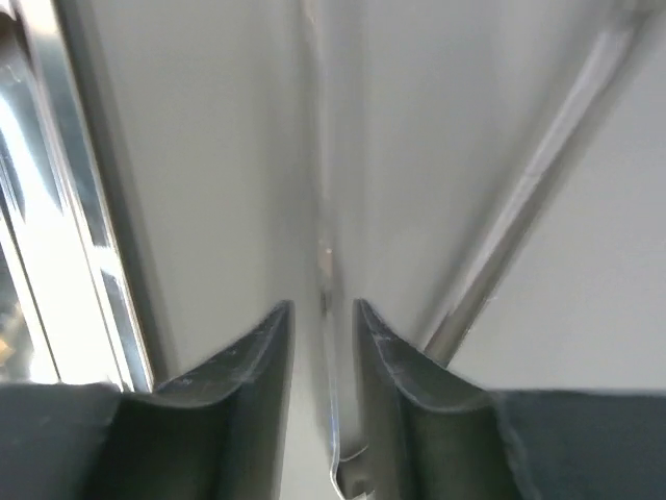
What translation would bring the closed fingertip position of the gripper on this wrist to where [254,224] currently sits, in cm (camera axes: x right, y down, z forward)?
(-2.8, -3.2, 1.6)

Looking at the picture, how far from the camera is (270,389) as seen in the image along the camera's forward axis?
0.089 meters

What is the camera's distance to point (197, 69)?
15.3cm

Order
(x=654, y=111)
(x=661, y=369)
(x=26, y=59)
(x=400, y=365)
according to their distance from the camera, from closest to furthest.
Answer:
(x=400, y=365), (x=26, y=59), (x=654, y=111), (x=661, y=369)

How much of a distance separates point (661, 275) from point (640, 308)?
1.7 centimetres

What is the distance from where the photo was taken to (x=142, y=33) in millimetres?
149

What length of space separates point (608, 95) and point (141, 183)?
0.630 ft

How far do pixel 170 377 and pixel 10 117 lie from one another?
119 mm

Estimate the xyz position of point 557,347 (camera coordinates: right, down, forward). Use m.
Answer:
(0.103, 0.043, 0.186)

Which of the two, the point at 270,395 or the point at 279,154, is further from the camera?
the point at 279,154

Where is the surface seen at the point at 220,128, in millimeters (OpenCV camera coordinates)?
(-44, -48, 157)

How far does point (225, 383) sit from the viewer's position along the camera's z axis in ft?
0.250

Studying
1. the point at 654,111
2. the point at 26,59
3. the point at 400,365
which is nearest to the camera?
the point at 400,365

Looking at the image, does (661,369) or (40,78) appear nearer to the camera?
(40,78)

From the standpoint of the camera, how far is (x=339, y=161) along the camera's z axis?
0.163 m

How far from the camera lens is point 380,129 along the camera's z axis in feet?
0.530

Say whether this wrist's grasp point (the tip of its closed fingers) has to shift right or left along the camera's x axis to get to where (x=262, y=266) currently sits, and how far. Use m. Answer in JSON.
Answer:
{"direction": "left", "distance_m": 0.025}

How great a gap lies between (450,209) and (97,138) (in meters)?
0.142

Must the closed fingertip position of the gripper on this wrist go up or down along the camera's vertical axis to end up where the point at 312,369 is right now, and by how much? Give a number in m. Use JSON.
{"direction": "down", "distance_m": 0.031}

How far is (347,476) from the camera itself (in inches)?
7.56

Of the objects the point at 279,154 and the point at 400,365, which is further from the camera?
the point at 279,154

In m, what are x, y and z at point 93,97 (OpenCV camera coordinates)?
(-0.090, -0.059, 0.152)

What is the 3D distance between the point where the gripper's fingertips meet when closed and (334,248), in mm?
31

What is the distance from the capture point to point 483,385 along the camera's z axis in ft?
0.616

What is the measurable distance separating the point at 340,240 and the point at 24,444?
14.3 cm

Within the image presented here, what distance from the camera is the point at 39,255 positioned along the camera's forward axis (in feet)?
0.529

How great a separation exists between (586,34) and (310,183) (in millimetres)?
124
